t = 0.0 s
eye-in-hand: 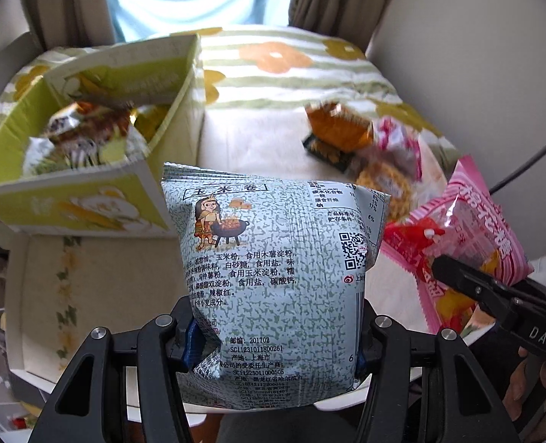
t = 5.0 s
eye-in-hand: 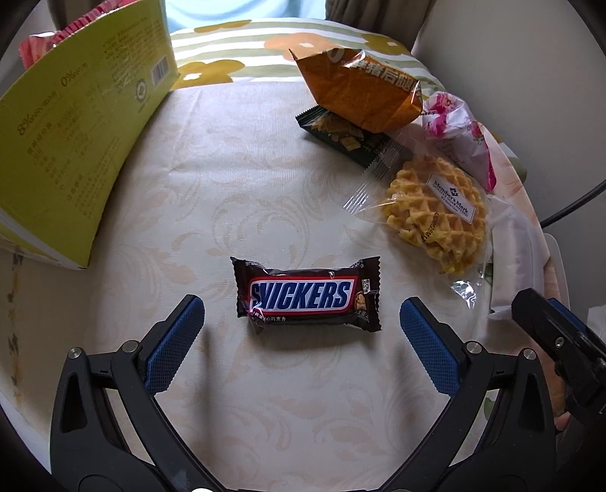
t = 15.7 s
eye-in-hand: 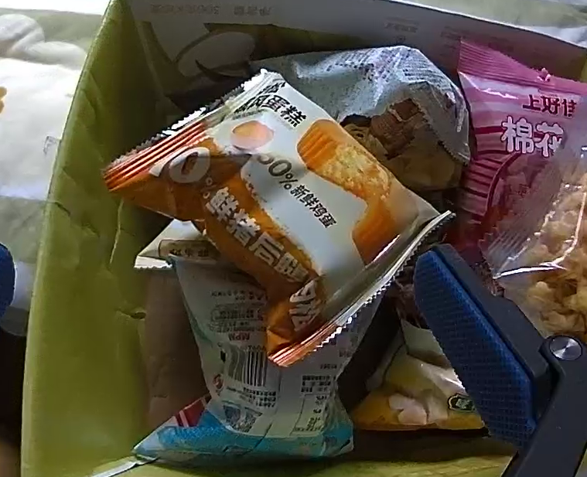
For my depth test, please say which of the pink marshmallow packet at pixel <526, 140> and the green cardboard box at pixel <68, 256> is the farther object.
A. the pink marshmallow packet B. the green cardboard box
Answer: A
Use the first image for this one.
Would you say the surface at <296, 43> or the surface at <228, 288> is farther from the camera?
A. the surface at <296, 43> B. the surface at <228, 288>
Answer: A
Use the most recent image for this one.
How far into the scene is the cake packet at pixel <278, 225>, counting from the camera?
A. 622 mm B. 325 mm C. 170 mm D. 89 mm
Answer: C
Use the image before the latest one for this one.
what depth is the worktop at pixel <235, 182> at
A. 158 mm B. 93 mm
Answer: A
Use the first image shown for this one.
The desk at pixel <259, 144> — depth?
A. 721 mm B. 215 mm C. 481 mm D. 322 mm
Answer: D
